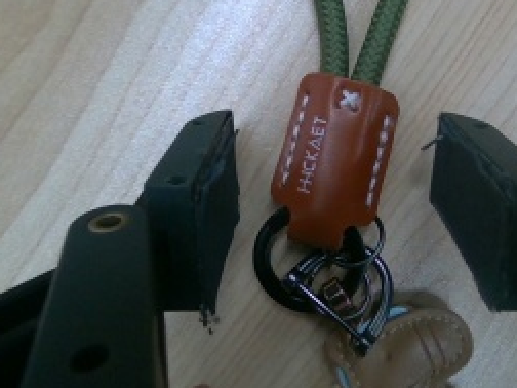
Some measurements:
### Exceeds 6 centimeters in width: the orange-brown tag?
no

### Work out how far the orange-brown tag is from the camera's viewpoint.
10.3 centimeters

### length the orange-brown tag please
4.0 centimeters

